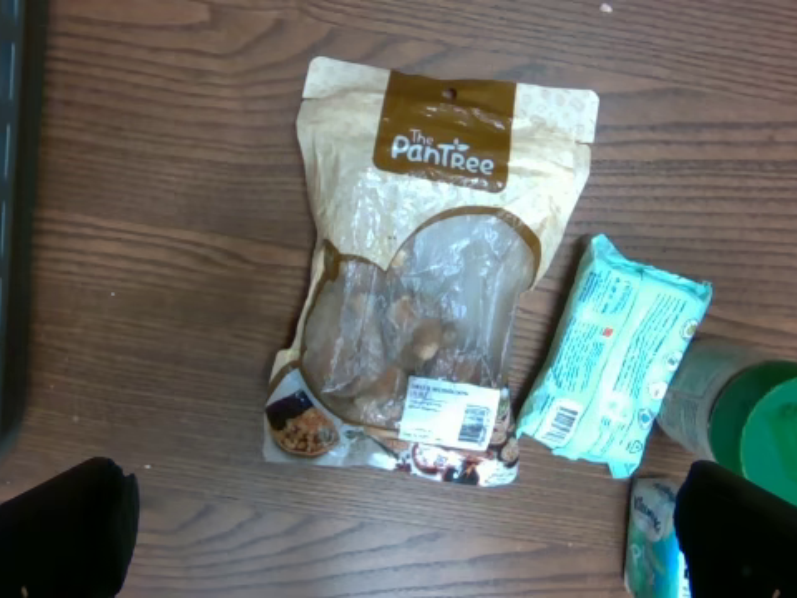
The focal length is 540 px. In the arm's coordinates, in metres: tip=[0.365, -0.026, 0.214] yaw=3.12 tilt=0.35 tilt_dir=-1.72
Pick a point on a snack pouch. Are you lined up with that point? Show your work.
Snack pouch: pixel (447, 160)
Going straight down, the gripper lands at: (370, 327)
Error right in the picture ≈ 0.039 m
Error up in the picture ≈ 0.086 m
Picture right, in the arm's axes = (cos(yaw), sin(yaw)) = (cos(3.12), sin(3.12)) = (-1.000, 0.022)
Picture up, in the arm's axes = (-sin(yaw), cos(yaw)) = (-0.022, -1.000)
Move = error right · picture right + error up · picture up = 0.039 · (-1.000, 0.022) + 0.086 · (-0.022, -1.000) = (-0.041, -0.085) m
New position = tip + move = (0.365, -0.026) + (-0.041, -0.085) = (0.324, -0.111) m
Length of the move = √((-0.041)² + (-0.085)²) = 0.094 m
Lined up (within 0.02 m)? 0.094 ≥ 0.02, so no
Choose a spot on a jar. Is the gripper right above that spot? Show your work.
Jar: pixel (761, 414)
Going straight down, the gripper lands at: (370, 327)
Error right in the picture ≈ 0.177 m
Error up in the picture ≈ -0.031 m
Picture right, in the arm's axes = (cos(yaw), sin(yaw)) = (cos(3.12), sin(3.12)) = (-1.000, 0.022)
Picture up, in the arm's axes = (-sin(yaw), cos(yaw)) = (-0.022, -1.000)
Move = error right · picture right + error up · picture up = 0.177 · (-1.000, 0.022) + (-0.031) · (-0.022, -1.000) = (-0.176, 0.035) m
New position = tip + move = (0.365, -0.026) + (-0.176, 0.035) = (0.189, 0.009) m
Length of the move = √((-0.176)² + 0.035²) = 0.179 m
Lined up (within 0.02 m)? 0.179 ≥ 0.02, so no
